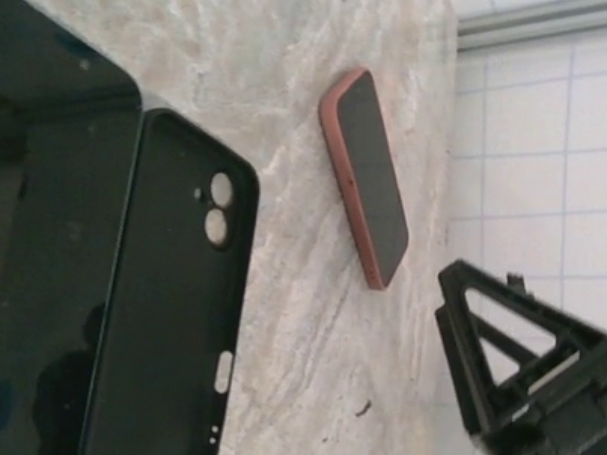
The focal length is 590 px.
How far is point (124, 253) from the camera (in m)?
0.214
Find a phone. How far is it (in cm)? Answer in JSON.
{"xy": [350, 113], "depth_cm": 37.9}
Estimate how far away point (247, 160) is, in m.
0.298
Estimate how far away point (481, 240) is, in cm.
68.3
